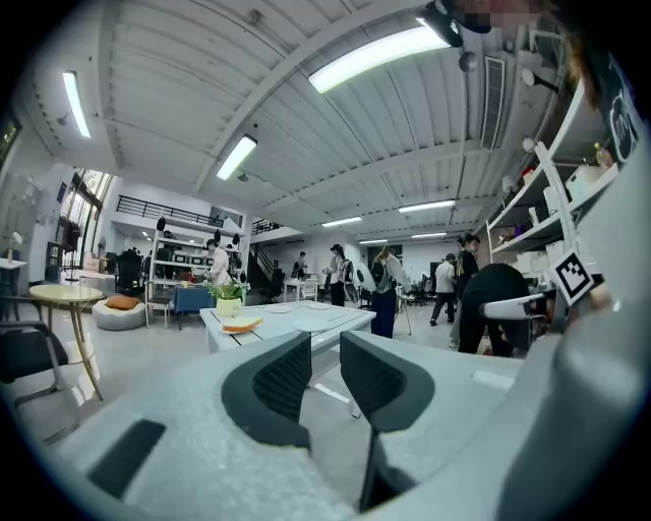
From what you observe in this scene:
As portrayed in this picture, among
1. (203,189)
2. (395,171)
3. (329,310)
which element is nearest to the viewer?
(329,310)

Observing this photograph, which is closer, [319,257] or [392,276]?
[392,276]

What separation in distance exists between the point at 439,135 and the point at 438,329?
332.8 cm

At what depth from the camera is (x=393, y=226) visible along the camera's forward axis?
17.325 feet

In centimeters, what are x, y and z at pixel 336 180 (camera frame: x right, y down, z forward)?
(20.9, -143.8, 276.9)

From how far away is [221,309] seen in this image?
598 mm

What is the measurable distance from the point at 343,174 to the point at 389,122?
4.107 ft

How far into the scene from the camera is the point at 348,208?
4.173m

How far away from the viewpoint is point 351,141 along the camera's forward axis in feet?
6.276

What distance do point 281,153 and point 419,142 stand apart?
213.6 centimetres

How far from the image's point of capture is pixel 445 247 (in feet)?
15.954

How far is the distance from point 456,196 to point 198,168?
5625 mm

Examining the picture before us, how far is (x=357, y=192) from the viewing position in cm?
333.6

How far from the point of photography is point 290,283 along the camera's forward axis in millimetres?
3947

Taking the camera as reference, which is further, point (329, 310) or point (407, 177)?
point (407, 177)

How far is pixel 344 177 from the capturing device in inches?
104.42

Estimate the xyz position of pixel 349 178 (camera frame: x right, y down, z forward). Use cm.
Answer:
(43.9, -140.0, 260.4)

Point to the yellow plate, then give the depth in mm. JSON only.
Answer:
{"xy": [241, 324], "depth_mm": 468}
